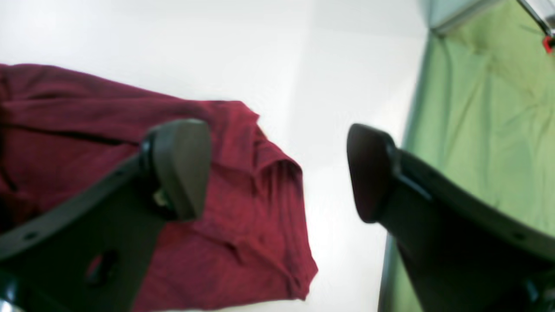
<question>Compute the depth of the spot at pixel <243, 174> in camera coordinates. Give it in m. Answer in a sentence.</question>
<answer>The depth of the spot at pixel <243, 174> is 0.204 m.</answer>
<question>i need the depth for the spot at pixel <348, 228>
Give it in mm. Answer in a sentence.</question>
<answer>The estimated depth of the spot at pixel <348, 228> from the camera is 243 mm.</answer>
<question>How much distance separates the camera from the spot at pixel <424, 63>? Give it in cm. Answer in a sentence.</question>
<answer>Along the camera's viewing axis, the spot at pixel <424, 63> is 32.2 cm out.</answer>
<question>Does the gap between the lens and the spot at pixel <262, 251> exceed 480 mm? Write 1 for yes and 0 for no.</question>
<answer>0</answer>
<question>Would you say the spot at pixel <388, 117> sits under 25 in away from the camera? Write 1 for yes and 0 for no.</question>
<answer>1</answer>
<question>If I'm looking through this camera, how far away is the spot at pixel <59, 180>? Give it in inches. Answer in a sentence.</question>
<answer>The z-distance from the camera to the spot at pixel <59, 180> is 6.4 in.</answer>
